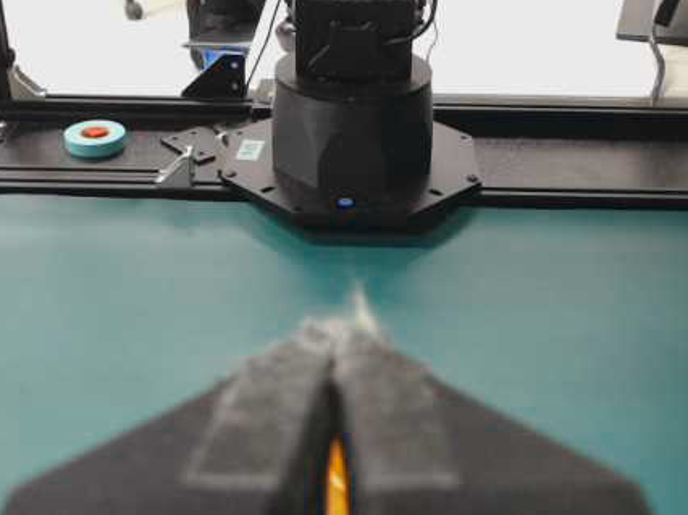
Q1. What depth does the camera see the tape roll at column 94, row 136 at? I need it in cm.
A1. Roughly 92.7 centimetres.

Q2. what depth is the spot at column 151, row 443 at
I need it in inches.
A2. Close to 4.0 inches.

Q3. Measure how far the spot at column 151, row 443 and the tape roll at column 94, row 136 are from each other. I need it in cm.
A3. It's about 85.8 centimetres.

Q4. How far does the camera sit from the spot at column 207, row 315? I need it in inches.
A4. 27.3 inches.

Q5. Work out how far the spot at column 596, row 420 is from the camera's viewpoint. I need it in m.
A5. 0.600 metres, roughly.

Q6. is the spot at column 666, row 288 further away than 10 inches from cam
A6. yes

